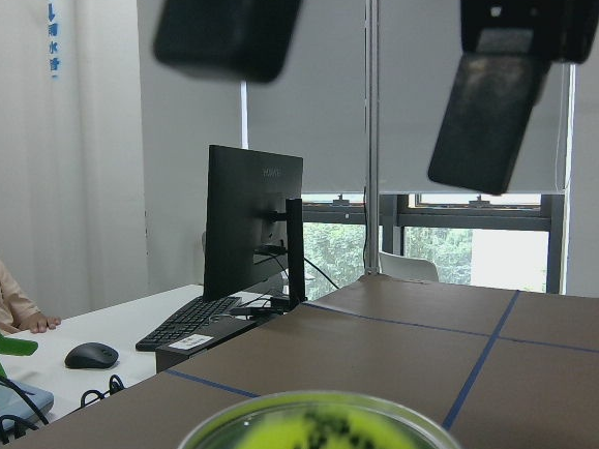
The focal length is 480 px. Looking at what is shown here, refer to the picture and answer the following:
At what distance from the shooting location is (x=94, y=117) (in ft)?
7.550

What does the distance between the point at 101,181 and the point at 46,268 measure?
22.28 inches

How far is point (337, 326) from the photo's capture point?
905 millimetres

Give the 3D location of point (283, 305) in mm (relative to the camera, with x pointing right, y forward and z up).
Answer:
(-43, 1340, -228)

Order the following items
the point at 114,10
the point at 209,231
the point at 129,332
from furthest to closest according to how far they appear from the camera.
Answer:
1. the point at 114,10
2. the point at 129,332
3. the point at 209,231

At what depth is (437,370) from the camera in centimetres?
69.8

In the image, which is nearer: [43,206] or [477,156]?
[477,156]

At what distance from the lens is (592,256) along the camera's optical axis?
2.152 metres

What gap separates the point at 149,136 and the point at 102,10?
60.6 centimetres

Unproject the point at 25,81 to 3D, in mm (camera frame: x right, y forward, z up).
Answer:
(-1348, 2377, 705)

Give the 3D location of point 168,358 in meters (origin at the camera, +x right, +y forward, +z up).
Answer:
(-0.240, 0.875, -0.245)

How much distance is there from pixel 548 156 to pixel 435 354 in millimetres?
1844

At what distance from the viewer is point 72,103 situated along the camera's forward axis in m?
2.262

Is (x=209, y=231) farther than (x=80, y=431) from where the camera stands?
Yes

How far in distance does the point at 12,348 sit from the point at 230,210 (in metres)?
0.483

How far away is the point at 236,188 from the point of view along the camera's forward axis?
3.367 feet

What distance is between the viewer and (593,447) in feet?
1.626

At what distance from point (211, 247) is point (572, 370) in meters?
0.650

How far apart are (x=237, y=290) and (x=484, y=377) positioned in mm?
562

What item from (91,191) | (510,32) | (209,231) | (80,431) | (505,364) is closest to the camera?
(510,32)

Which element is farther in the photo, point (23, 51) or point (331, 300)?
point (23, 51)

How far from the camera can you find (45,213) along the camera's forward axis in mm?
2415

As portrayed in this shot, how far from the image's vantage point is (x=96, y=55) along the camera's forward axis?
2263mm
